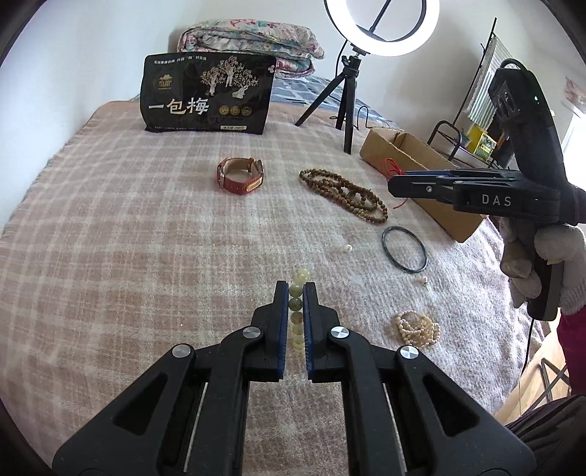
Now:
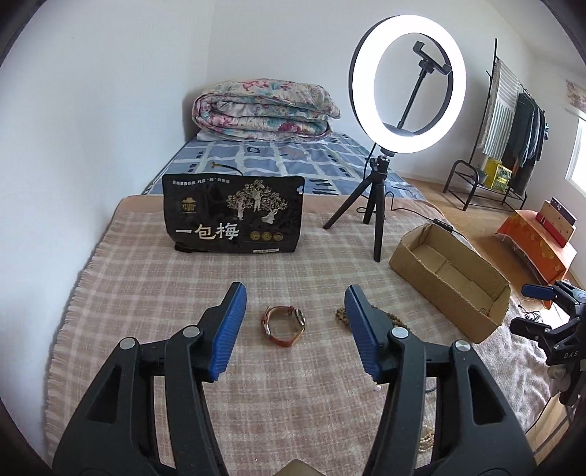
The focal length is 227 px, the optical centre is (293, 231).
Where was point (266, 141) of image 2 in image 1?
hidden
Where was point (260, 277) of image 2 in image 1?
[223, 144]
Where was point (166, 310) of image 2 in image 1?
[123, 167]
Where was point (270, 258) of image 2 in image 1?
[237, 134]
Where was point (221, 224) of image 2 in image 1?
[192, 99]
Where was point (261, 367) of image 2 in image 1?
[209, 209]
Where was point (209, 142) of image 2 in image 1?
hidden
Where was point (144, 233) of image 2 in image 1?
[118, 124]
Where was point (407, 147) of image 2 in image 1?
[380, 50]
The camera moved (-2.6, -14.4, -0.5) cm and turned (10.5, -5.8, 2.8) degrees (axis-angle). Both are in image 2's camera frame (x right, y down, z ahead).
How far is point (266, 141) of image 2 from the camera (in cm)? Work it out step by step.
Match in image 1: hidden, so can't triangulate
Depth: about 107.1 cm
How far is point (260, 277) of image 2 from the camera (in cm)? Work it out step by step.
Match in image 1: (223, 144)
Lens distortion: too large to triangulate
Depth: about 36.1 cm
